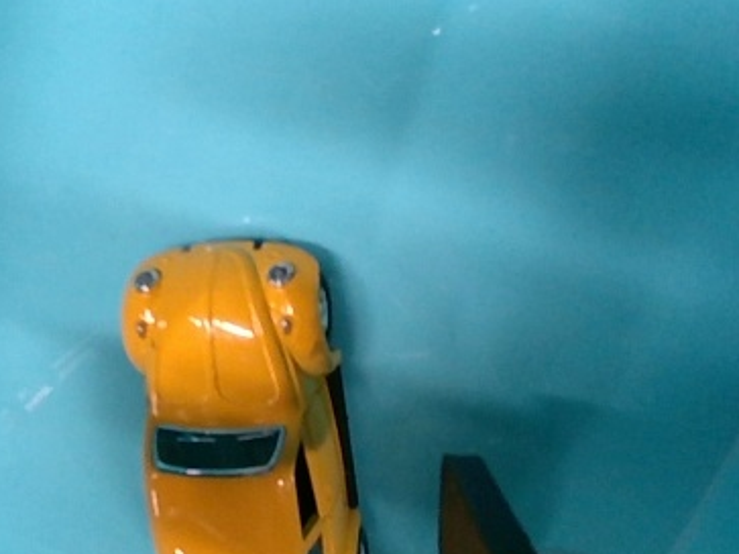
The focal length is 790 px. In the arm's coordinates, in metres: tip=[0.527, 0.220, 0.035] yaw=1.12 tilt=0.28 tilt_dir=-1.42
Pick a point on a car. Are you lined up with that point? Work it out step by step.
Car: pixel (241, 438)
Going straight down, the gripper lands at: (212, 491)
Offset right in the image ≈ 0.005 m
Offset up in the image ≈ 0.010 m
Image right, in the arm's axes = (cos(yaw), sin(yaw)) = (cos(1.12), sin(1.12)) = (0.436, 0.900)
Image up, in the arm's axes = (-sin(yaw), cos(yaw)) = (-0.900, 0.436)
Move = offset right × image right + offset up × image up = 0.005 × (0.436, 0.900) + 0.010 × (-0.900, 0.436) = (-0.007, 0.009) m
New position = tip + move = (0.527, 0.220) + (-0.007, 0.009) = (0.520, 0.229) m
Length of the move = √((-0.007)² + 0.009²) = 0.011 m
Lined up (within 0.02 m)? 0.011 < 0.02, so yes
